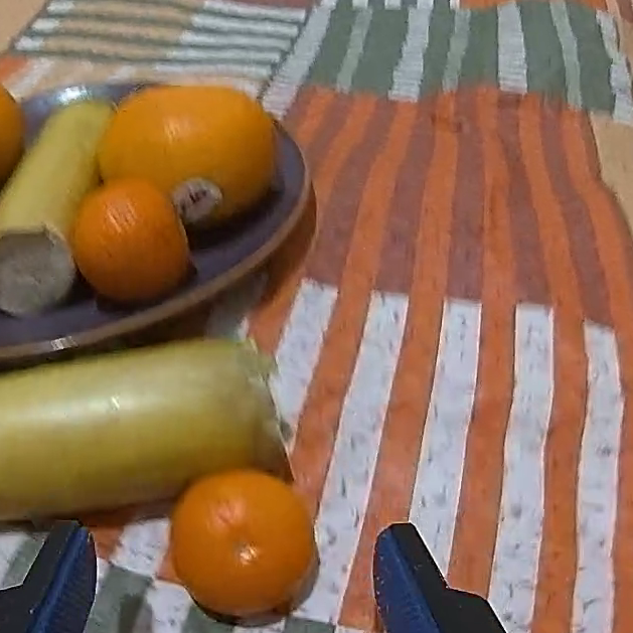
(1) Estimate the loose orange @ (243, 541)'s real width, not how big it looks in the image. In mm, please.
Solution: 34 millimeters
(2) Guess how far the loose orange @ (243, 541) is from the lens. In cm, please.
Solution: 13.3 centimeters
